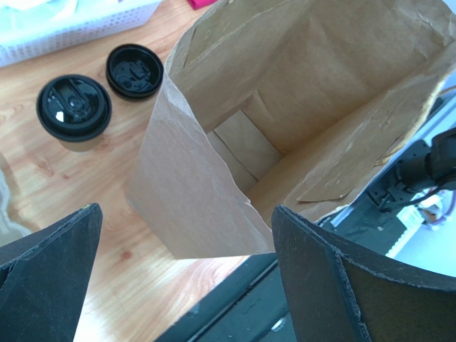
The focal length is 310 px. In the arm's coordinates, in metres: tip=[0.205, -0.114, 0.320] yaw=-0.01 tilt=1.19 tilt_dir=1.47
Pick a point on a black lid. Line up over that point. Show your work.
Black lid: pixel (74, 102)
Going straight down, the gripper lands at: (136, 251)
Error right in the picture ≈ -0.093 m
Error up in the picture ≈ 0.165 m
Picture right, in the arm's axes = (cos(yaw), sin(yaw)) = (cos(-0.01), sin(-0.01)) = (1.000, -0.010)
Picture up, in the arm's axes = (-sin(yaw), cos(yaw)) = (0.010, 1.000)
Move = error right * picture right + error up * picture up = -0.093 * (1.000, -0.010) + 0.165 * (0.010, 1.000) = (-0.091, 0.166) m
New position = tip + move = (0.205, -0.114) + (-0.091, 0.166) = (0.114, 0.052) m
Length of the move = sqrt((-0.091)^2 + 0.166^2) = 0.189 m
Lined up before moving (within 0.02 m)? 0.189 >= 0.02, so no
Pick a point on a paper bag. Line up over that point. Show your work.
Paper bag: pixel (302, 83)
Going straight down, the gripper lands at: (136, 251)
Error right in the picture ≈ 0.193 m
Error up in the picture ≈ 0.212 m
Picture right, in the arm's axes = (cos(yaw), sin(yaw)) = (cos(-0.01), sin(-0.01)) = (1.000, -0.010)
Picture up, in the arm's axes = (-sin(yaw), cos(yaw)) = (0.010, 1.000)
Move = error right * picture right + error up * picture up = 0.193 * (1.000, -0.010) + 0.212 * (0.010, 1.000) = (0.195, 0.210) m
New position = tip + move = (0.205, -0.114) + (0.195, 0.210) = (0.400, 0.096) m
Length of the move = sqrt(0.195^2 + 0.210^2) = 0.287 m
Lined up before moving (within 0.02 m)? 0.287 >= 0.02, so no
